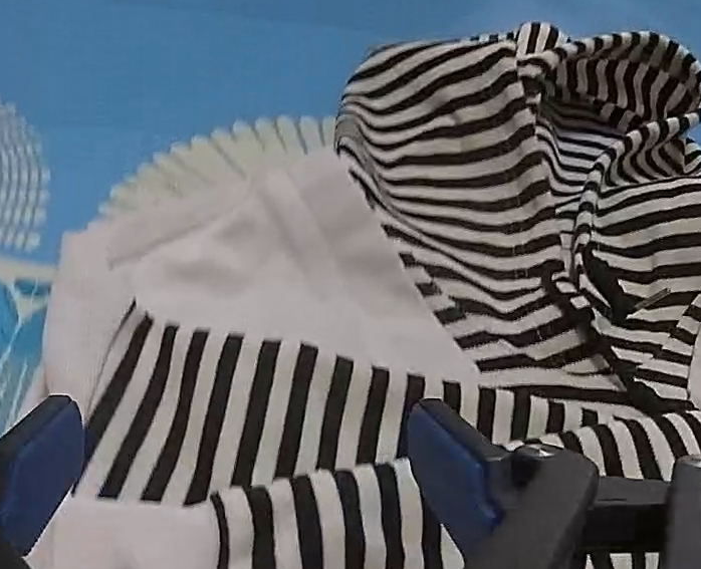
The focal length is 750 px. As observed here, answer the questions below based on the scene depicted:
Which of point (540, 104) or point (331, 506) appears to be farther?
point (540, 104)

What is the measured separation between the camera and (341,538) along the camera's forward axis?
0.836 ft

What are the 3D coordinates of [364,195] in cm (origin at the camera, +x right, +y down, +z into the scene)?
(0.7, -4.3, 36.2)

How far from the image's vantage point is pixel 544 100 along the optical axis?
42.6cm

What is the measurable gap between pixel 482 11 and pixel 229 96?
0.263 meters

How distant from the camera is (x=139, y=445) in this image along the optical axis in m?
0.271

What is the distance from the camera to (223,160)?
16.16 inches

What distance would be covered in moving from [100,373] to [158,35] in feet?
0.984

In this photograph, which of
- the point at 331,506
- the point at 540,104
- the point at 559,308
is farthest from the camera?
the point at 540,104

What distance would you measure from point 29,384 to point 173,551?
3.89 inches

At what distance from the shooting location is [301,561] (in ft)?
0.815

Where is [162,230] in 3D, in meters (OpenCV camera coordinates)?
(-0.094, -0.027, 0.364)

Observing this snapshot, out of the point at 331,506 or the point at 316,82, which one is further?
the point at 316,82

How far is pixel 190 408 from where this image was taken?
288 millimetres

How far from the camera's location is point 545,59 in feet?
1.385

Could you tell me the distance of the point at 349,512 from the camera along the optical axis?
0.261 metres

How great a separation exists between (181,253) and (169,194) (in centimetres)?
4.5

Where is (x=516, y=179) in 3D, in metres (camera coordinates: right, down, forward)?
(0.091, -0.056, 0.396)

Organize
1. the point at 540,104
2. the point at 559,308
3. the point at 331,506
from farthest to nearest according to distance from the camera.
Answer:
the point at 540,104
the point at 559,308
the point at 331,506

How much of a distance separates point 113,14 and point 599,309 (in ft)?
1.291

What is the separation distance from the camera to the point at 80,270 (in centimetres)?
32.9

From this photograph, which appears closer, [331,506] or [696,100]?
[331,506]

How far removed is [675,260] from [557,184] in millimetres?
80
